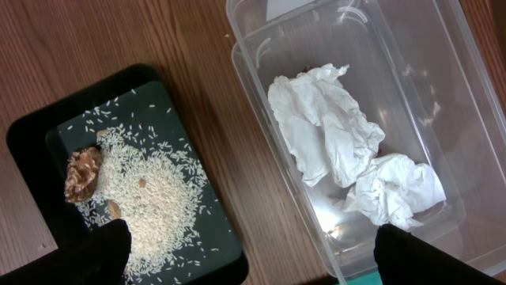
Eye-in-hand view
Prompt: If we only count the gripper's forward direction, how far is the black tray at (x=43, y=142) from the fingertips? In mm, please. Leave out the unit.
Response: 210

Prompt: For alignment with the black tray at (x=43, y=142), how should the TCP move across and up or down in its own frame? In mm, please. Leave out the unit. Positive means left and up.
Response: [260, -65]

